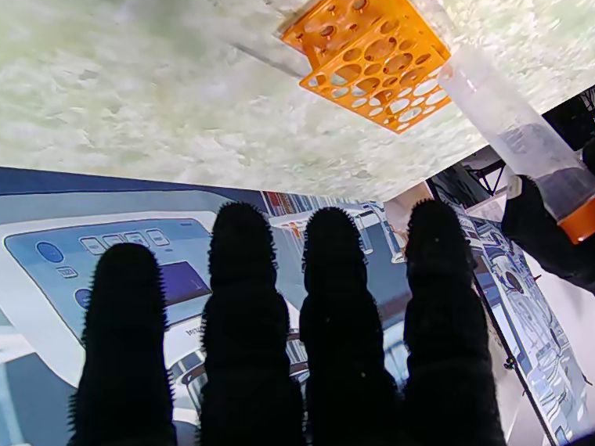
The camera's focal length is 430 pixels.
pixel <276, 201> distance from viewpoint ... 37 inches
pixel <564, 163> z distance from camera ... 8 inches
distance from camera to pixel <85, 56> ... 13 inches
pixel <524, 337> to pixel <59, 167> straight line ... 71 inches
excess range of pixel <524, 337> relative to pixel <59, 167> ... 49 inches
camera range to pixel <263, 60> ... 16 inches
